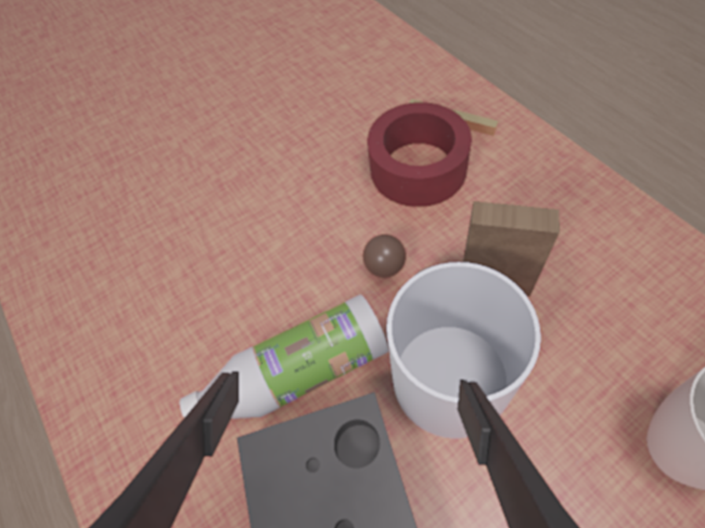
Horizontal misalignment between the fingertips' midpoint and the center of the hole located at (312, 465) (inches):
2.1
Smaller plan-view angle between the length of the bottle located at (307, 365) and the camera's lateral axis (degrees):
26
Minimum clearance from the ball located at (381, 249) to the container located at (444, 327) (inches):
2.2
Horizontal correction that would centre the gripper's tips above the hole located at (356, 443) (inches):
1.3
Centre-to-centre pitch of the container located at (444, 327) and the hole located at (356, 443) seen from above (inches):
3.9
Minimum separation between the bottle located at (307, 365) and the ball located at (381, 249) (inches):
1.3
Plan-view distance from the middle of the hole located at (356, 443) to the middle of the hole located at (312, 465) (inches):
1.4
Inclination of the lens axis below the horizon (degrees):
59
